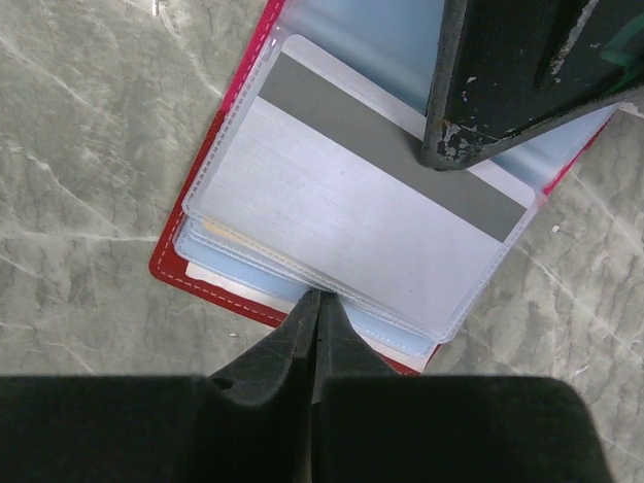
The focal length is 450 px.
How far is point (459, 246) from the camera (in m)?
0.137
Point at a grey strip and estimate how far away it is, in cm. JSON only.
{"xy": [303, 95], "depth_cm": 12.1}
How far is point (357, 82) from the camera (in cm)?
12.1
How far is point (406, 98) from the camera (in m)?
0.126
